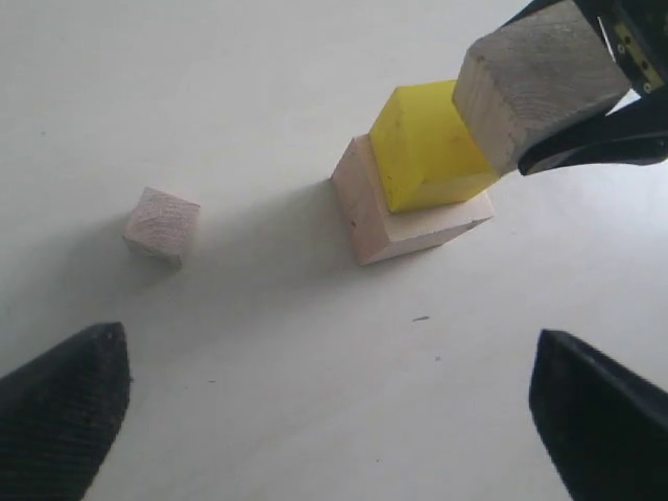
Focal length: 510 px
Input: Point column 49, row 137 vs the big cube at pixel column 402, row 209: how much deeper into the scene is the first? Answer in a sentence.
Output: Compared with the big cube at pixel column 402, row 209, point column 49, row 137 is farther from the lens by 52 millimeters.
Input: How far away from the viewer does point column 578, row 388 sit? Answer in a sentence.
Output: The range from the camera to point column 578, row 388 is 101 millimeters.
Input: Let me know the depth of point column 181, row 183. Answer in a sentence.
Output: The depth of point column 181, row 183 is 394 millimeters.
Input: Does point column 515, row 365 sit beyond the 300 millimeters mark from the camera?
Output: Yes.
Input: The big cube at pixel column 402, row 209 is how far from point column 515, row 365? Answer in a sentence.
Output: The distance separating point column 515, row 365 and the big cube at pixel column 402, row 209 is roughly 178 millimeters.
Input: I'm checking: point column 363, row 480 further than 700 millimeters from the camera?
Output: No.
